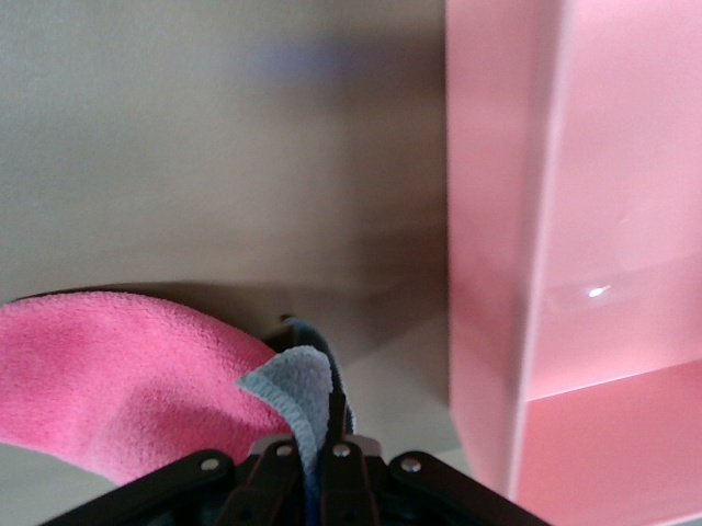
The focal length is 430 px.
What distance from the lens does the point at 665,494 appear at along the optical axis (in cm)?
26.4

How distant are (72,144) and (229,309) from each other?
0.111 m

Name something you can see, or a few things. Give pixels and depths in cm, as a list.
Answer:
- bin [598, 289]: 28.6 cm

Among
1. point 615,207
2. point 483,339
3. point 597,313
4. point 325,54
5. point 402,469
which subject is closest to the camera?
point 402,469

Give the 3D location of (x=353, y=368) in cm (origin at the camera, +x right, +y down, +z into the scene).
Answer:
(0.0, 6.9, 28.1)

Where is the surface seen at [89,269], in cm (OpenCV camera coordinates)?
(-13.5, 0.2, 21.6)

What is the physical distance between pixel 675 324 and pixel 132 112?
382mm

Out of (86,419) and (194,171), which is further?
(86,419)

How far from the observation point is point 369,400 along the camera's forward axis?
29.8cm

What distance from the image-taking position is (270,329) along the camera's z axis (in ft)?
0.834

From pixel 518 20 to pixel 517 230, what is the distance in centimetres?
6.6

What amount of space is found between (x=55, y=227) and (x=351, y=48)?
164 mm

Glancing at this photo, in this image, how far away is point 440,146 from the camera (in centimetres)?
21.8

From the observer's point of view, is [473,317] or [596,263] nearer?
[473,317]

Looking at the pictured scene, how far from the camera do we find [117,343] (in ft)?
0.729

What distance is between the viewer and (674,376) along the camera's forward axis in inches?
13.21

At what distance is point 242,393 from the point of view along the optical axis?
0.203 m

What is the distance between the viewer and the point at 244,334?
0.761ft
